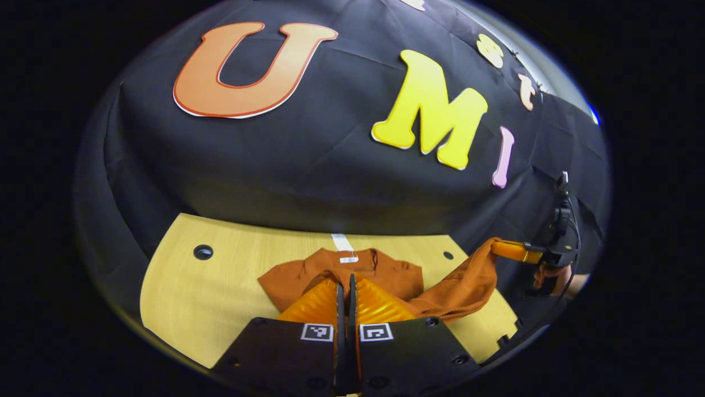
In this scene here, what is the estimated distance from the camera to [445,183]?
0.516 metres

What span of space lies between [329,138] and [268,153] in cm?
13.6

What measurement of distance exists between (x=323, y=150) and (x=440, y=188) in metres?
0.380

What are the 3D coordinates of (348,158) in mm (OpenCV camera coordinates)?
(-9, -103, 401)

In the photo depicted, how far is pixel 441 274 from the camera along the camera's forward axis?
1.561 feet

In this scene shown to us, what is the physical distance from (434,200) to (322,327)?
22.49 inches

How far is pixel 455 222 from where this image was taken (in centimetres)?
68.7

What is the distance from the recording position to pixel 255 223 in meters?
0.441

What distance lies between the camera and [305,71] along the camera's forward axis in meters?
0.264

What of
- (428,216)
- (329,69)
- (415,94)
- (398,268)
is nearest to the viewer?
(329,69)

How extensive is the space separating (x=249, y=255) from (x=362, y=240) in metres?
0.330

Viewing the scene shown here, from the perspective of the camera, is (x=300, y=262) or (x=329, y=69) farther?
(x=300, y=262)

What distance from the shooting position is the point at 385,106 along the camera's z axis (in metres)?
0.339

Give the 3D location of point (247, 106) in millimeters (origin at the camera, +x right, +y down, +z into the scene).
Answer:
(-207, -210, 271)

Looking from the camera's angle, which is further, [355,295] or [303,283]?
[303,283]

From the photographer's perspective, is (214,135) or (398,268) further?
(398,268)

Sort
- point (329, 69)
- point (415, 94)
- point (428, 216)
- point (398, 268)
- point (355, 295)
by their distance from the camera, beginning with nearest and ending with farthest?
point (355, 295), point (329, 69), point (415, 94), point (398, 268), point (428, 216)

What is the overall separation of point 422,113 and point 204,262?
0.632 metres

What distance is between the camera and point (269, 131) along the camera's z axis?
0.319 meters

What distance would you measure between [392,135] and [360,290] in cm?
37.0

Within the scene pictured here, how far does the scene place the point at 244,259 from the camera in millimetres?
336

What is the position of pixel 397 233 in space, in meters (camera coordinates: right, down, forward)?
(0.161, 0.140, 0.615)

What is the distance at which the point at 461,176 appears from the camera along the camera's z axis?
516mm
